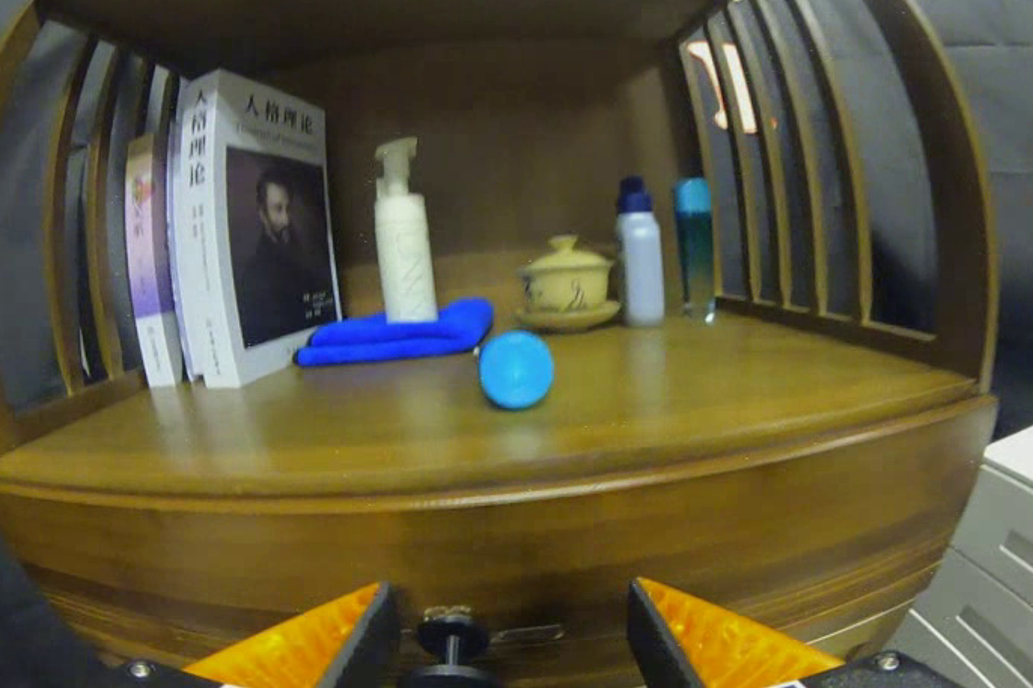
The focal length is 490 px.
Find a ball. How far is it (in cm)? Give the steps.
Position in the image: (515, 369)
Edge pixels: (478, 370), (553, 370)
Apparent size = 553 − 478 = 75 px
Physical size ≈ 3.1 cm
Distance from the camera = focal length × physical size ÷ apparent size = 490 × 3.1 ÷ 75 = 20.3 cm
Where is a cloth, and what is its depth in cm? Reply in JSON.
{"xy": [399, 337], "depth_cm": 34.0}
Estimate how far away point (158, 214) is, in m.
0.289
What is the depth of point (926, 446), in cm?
15.8
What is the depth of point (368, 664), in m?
0.106
